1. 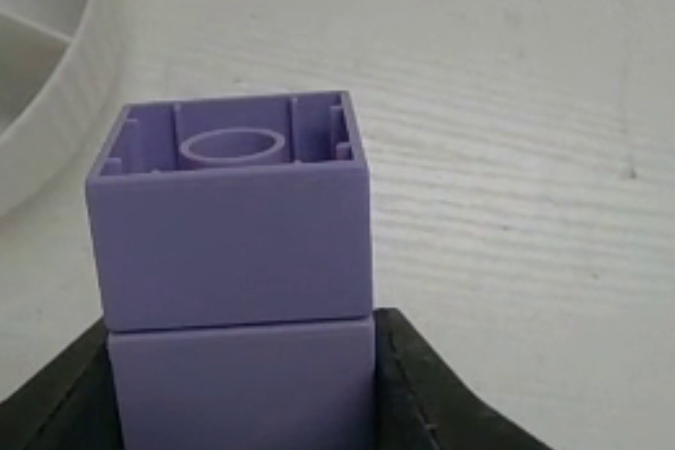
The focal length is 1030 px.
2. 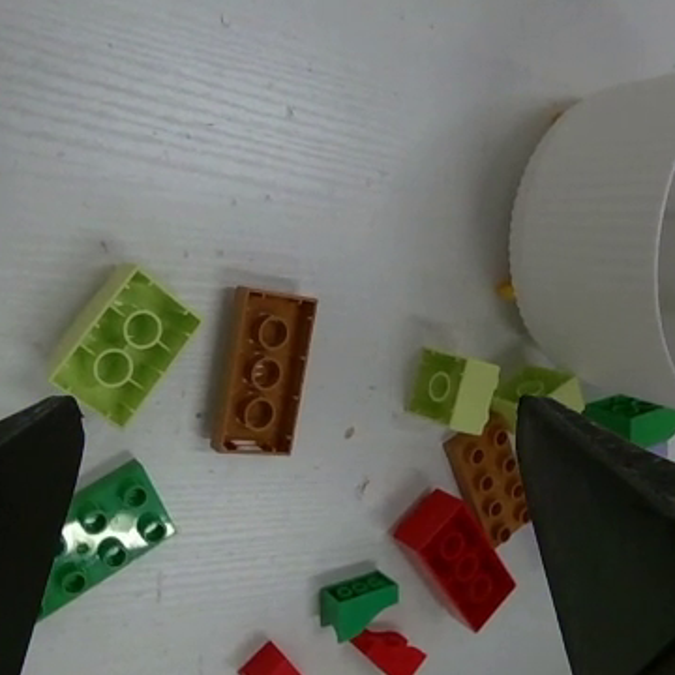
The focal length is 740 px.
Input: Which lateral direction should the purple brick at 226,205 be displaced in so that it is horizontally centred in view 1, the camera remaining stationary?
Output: Right.
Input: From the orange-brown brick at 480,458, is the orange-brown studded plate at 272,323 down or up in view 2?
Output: Up.
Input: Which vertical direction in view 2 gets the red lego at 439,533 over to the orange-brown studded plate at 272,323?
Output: Up.
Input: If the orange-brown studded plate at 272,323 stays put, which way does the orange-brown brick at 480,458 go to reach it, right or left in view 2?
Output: Left.
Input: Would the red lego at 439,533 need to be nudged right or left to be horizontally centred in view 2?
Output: Left.
